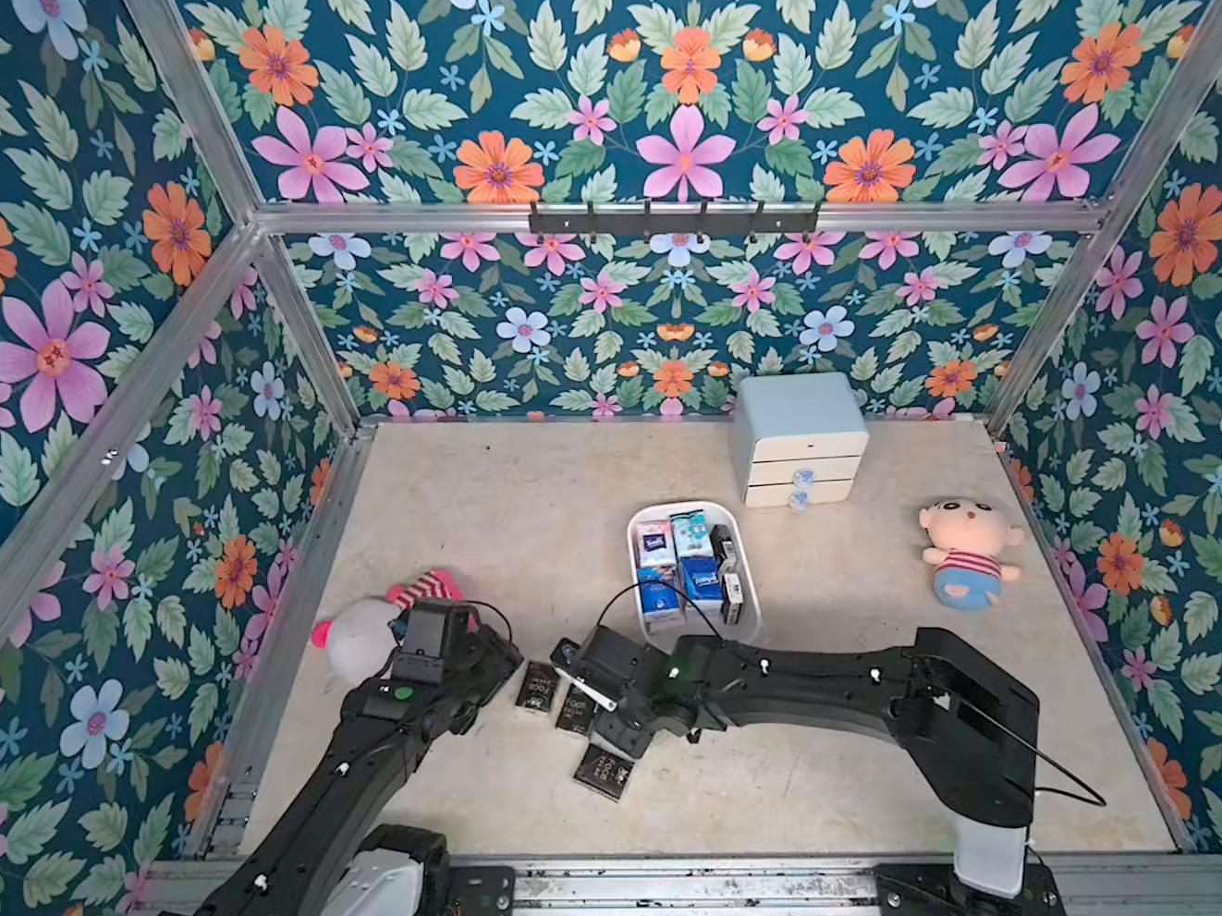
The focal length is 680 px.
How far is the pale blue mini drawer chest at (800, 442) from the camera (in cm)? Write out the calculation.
Edges: (797, 376), (804, 509)
Actual size ~ 21.0 cm
Apparent size = sqrt((804 - 797)**2 + (509 - 376)**2) = 133 px
Distance from the camera = focal length * actual size / apparent size = 680 * 21.0 / 133 = 107.4 cm
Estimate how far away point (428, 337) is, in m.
1.133
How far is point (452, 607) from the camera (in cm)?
67.8
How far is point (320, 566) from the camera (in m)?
1.064
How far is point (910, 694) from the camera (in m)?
0.491
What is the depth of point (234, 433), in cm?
95.2
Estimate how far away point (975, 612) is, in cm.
97.0
